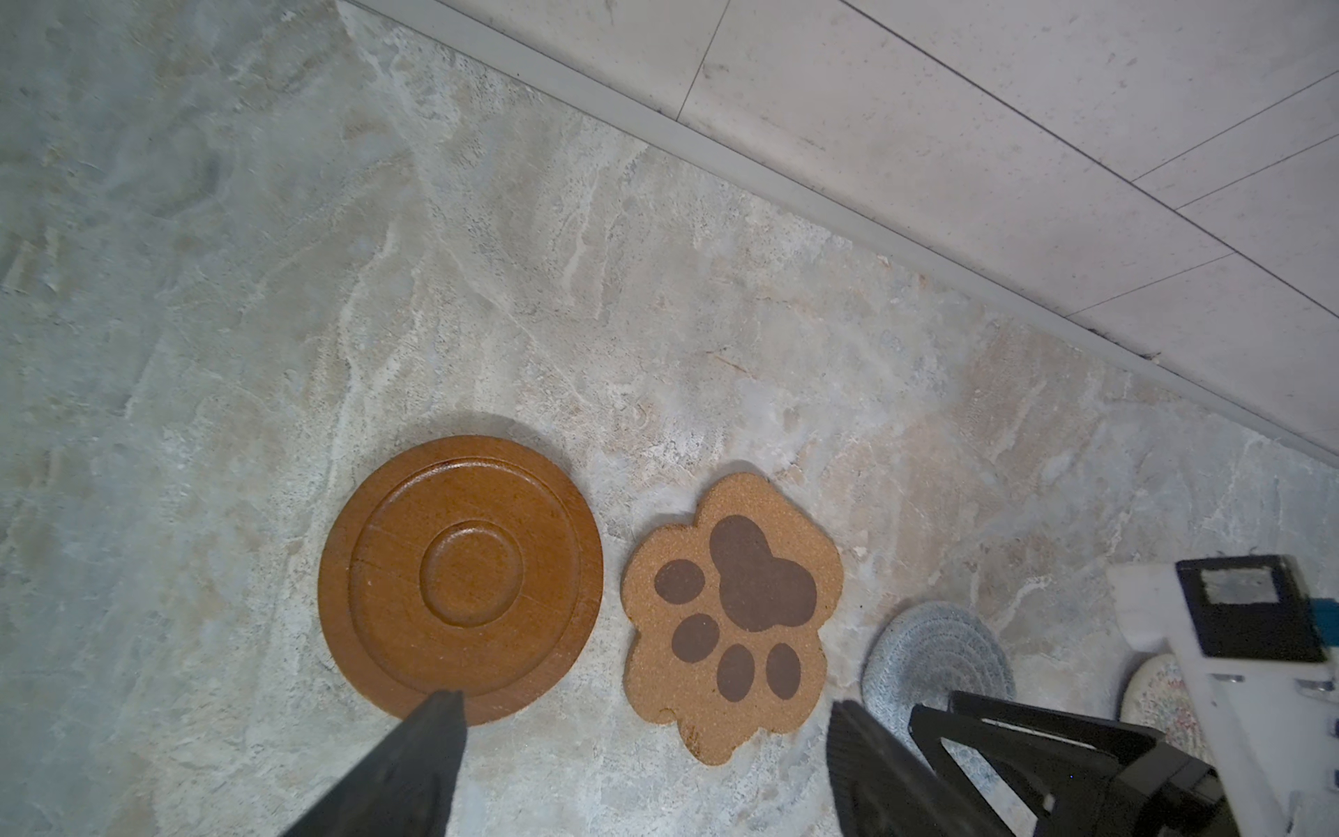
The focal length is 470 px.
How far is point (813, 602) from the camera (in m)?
0.243
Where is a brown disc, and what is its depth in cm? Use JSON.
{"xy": [462, 559], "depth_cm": 19.6}
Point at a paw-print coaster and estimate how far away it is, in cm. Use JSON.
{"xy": [732, 585], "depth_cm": 23.2}
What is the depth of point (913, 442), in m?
0.283
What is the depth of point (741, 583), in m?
0.233
